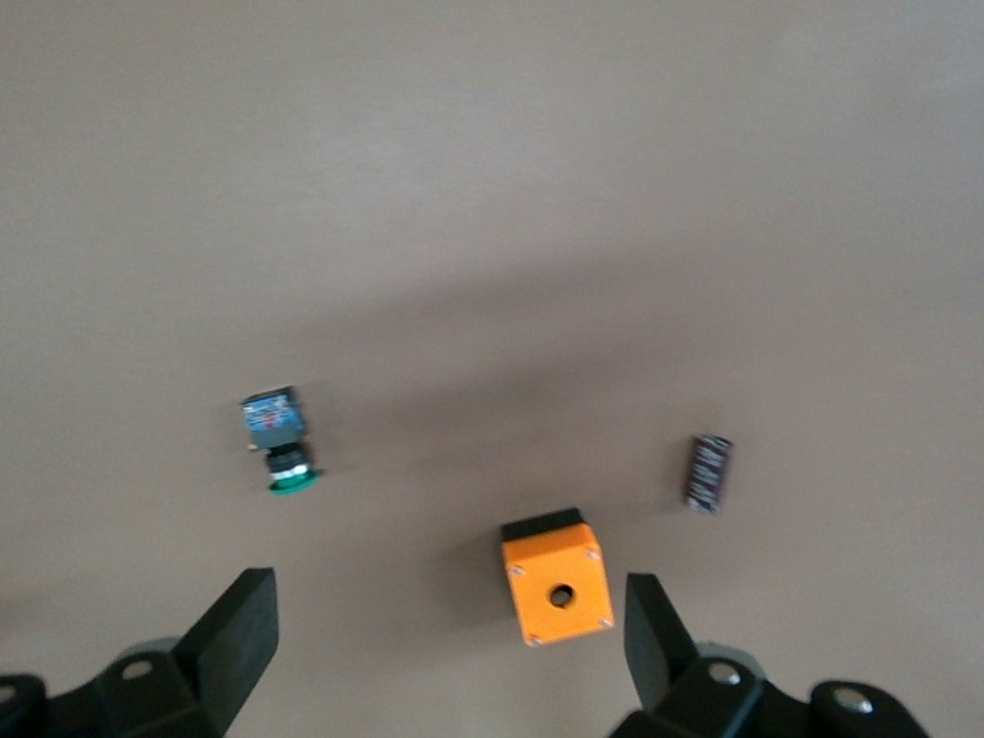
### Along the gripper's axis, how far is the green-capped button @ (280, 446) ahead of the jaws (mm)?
295mm

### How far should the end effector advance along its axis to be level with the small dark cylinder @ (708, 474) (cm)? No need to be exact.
33cm

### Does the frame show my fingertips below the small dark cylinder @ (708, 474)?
Yes

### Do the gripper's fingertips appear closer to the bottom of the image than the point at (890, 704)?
No

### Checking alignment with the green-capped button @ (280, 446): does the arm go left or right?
Left

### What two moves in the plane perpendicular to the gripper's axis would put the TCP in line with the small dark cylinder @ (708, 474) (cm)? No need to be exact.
Right by 19cm; down by 6cm

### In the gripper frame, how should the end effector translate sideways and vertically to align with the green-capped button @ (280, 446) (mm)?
Left by 153mm; down by 33mm

